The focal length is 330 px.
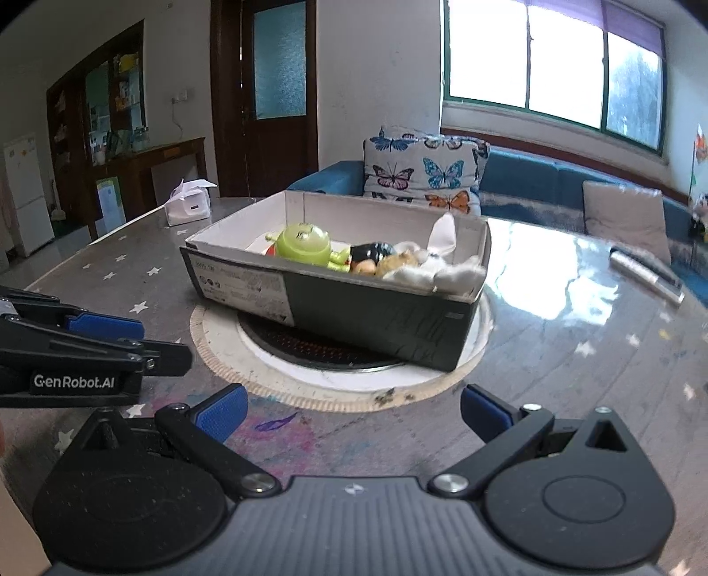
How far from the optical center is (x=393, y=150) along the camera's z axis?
5.169 feet

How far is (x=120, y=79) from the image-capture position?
2083 millimetres

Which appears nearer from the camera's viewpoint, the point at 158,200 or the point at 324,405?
the point at 324,405

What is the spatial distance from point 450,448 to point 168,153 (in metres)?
2.486

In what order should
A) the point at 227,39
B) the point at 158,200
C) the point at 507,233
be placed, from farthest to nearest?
the point at 158,200 > the point at 227,39 > the point at 507,233

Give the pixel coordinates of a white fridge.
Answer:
(27, 195)

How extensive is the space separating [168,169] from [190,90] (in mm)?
736

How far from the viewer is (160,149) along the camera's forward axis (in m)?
1.806

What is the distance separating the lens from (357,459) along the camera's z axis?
0.620 ft

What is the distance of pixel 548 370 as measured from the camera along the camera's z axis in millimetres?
246

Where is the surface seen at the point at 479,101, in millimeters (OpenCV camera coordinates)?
(993, -1625, 2092)

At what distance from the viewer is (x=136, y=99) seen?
7.250ft

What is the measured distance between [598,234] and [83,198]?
157.84 inches

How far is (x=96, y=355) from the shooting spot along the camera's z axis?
0.292 feet

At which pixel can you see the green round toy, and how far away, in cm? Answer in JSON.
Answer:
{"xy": [305, 245], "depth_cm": 26.3}

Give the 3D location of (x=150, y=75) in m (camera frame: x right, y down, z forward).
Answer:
(-1.772, -2.015, 1.918)

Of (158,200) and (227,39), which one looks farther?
(158,200)

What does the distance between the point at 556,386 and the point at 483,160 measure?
1673 mm

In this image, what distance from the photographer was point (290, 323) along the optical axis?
0.969 ft
